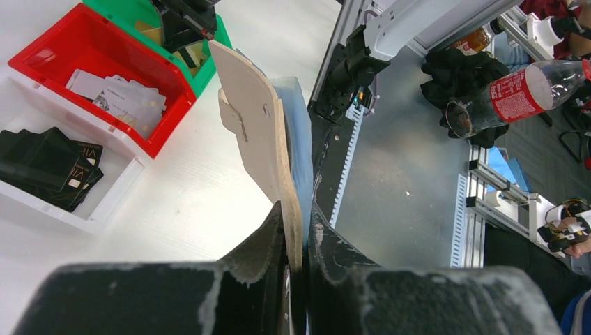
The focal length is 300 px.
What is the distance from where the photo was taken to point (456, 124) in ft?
2.633

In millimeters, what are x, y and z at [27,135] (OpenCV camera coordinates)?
(-352, -43, 385)

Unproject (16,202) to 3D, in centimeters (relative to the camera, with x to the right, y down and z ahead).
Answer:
(-35.3, 4.2, 37.1)

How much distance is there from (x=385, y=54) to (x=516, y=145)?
2.944 metres

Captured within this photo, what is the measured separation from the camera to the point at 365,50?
0.530 meters

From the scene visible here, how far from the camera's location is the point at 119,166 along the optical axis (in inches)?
16.99

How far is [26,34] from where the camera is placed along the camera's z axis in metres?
0.415

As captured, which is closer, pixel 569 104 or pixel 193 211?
pixel 193 211

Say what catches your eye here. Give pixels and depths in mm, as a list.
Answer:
- white bin (119,191): 399 mm

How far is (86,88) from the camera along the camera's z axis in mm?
423

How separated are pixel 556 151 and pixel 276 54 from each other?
12.579 ft

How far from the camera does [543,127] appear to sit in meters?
3.197

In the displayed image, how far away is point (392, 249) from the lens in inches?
25.18

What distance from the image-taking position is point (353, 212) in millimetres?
614

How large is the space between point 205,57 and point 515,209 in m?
0.944

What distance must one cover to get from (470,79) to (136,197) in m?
0.842

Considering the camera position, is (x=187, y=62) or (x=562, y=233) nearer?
(x=187, y=62)

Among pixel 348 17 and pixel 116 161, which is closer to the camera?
pixel 116 161
